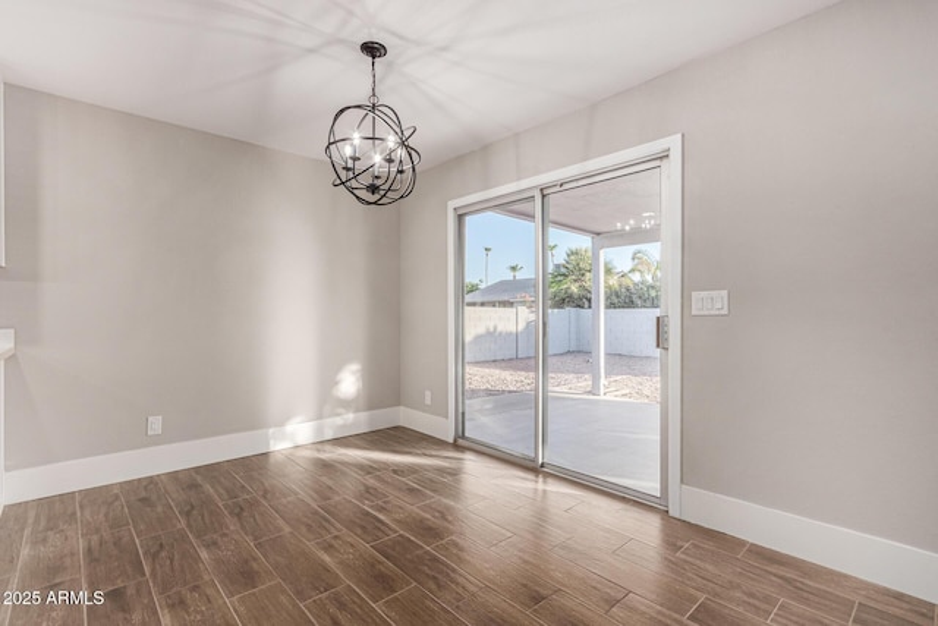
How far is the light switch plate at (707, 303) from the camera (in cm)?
244.7
